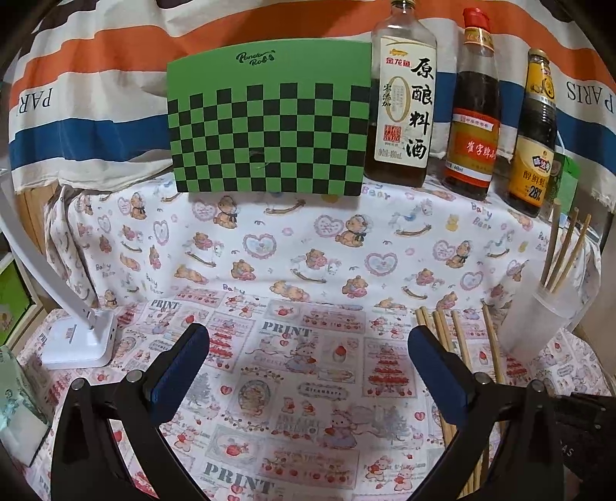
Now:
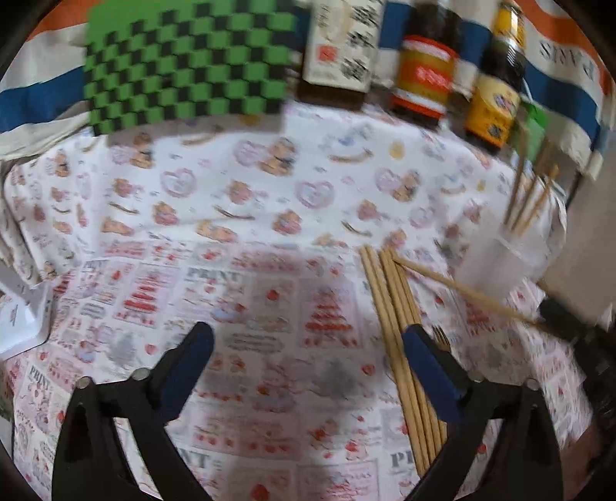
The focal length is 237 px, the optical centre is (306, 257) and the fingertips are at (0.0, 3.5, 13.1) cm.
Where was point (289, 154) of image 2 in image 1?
[362, 229]
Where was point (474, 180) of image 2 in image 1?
[517, 242]
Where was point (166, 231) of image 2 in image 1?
[242, 285]
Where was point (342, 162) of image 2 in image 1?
[406, 235]
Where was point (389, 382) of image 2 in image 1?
[435, 427]
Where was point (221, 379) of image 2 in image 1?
[293, 421]
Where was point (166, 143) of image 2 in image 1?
[251, 209]
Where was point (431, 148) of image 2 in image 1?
[480, 219]
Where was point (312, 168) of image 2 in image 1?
[381, 241]
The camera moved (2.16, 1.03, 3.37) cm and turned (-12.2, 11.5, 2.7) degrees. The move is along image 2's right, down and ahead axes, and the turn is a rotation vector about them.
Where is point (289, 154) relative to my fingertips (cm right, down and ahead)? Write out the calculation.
Match in image 1: (362, 229)
Lens distortion: too large to triangulate
Estimated depth ≈ 19.2 cm
Right of the camera ≈ -1.5 cm
Down from the camera ≈ -8.9 cm
Offset = (right, down, depth) - fingertips = (-1.5, -8.9, 19.2) - (0.0, 3.5, 13.1) = (-1.5, -12.4, 6.1) cm
Is that point where the fingertips would close? no
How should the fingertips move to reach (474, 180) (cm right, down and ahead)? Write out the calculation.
Match in image 1: (517, 242)
Lens distortion: too large to triangulate
Estimated depth ≈ 21.6 cm
Right of the camera ≈ 19.7 cm
Down from the camera ≈ -9.0 cm
Offset = (right, down, depth) - fingertips = (19.7, -9.0, 21.6) - (0.0, 3.5, 13.1) = (19.7, -12.5, 8.5) cm
Is that point where the fingertips would close? no
